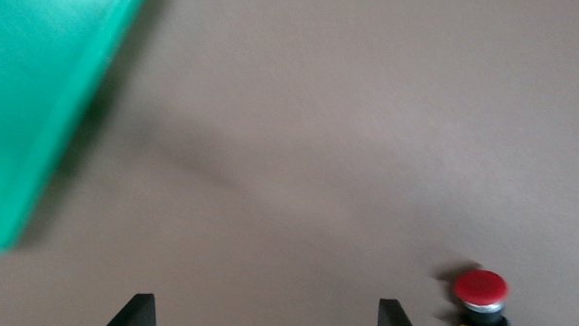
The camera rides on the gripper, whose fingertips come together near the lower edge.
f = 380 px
To grasp the tray @ (44, 84), the jaws have to slide left.
Measured at the fingertips, my distance to the red button @ (482, 314) is 21 cm.
Looking through the wrist camera, the vertical separation between the gripper's forward line and the tray @ (44, 84) is 12 cm up.
Along the tool axis, the tray @ (44, 84) sits beyond the tool tip by 10 cm.
